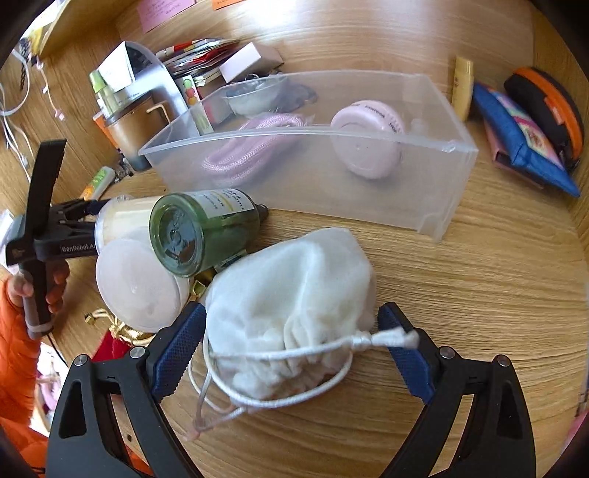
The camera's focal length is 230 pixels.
the green jar vs pixel (342, 185) closest ... The green jar
white drawstring pouch (x, y) ... (295, 290)
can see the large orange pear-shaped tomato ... 0
the white tub at (137, 286) depth (from camera) ... 103 mm
